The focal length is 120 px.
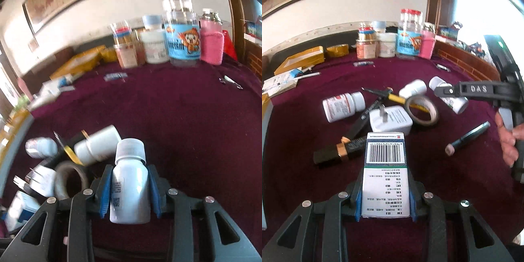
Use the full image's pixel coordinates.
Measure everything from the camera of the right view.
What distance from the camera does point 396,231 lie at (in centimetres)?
8.9

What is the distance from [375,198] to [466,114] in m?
0.245

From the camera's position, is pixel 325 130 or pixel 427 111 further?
pixel 427 111

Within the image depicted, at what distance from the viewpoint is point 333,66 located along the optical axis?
0.348 meters

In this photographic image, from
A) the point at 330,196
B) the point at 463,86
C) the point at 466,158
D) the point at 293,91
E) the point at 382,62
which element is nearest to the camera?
the point at 330,196

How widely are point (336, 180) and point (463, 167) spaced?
0.161 m

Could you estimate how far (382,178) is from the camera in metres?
0.090

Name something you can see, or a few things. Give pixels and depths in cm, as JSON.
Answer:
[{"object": "white barcoded box", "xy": [385, 173], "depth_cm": 9.3}]

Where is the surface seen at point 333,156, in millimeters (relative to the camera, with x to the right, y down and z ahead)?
(-66, 28, 125)

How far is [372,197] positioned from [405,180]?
2.9 cm

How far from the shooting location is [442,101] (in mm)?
250

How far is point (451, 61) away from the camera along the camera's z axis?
987mm

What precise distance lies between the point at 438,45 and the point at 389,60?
1095 millimetres

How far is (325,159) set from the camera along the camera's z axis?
0.122 meters

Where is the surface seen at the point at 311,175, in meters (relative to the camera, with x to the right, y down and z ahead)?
(-0.096, 0.051, 0.116)

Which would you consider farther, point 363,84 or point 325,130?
point 363,84

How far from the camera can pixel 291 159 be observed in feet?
0.405

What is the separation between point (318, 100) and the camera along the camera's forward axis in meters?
0.215
